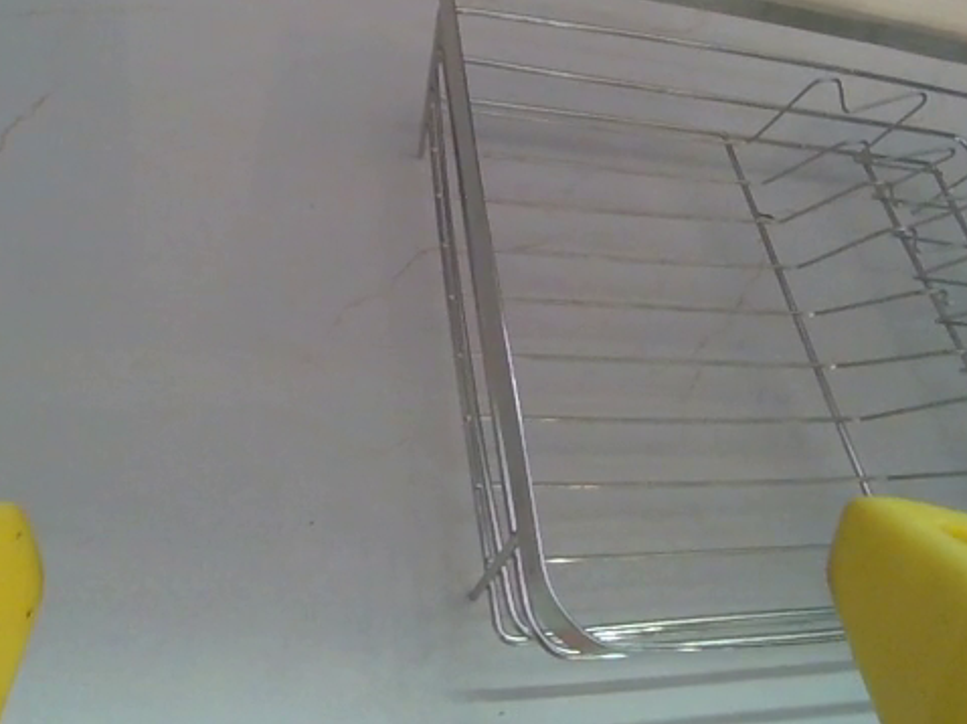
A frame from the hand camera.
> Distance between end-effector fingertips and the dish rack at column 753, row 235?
That's about 44.5 cm.
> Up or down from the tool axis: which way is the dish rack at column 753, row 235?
You'd move down.
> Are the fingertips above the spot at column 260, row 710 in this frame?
Yes.
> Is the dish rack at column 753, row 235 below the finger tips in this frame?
No.
